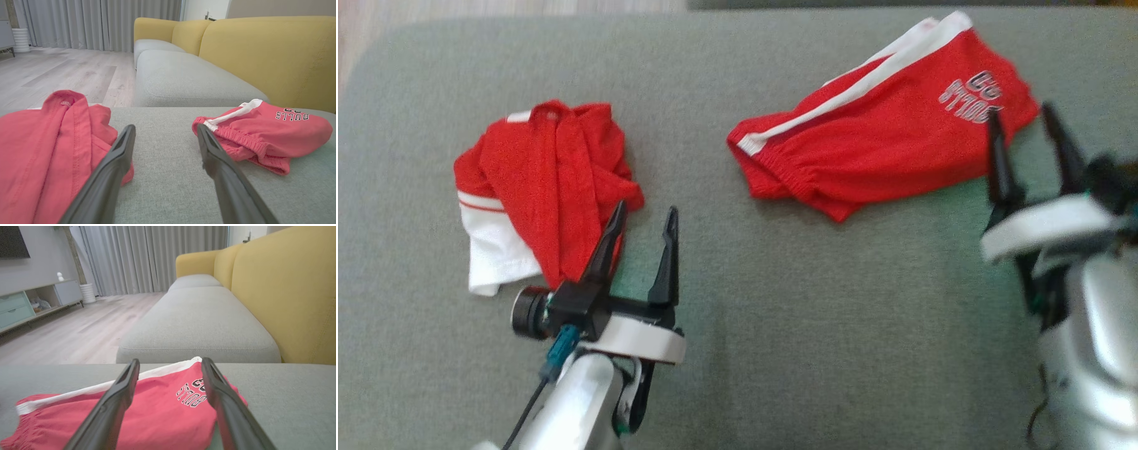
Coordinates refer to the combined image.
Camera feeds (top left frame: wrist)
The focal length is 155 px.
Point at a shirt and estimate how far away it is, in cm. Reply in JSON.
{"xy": [34, 153], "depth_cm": 12.7}
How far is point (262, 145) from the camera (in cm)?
19.5
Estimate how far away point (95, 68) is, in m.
1.929
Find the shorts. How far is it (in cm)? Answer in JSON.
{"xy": [263, 131], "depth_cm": 21.9}
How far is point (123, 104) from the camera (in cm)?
116.0
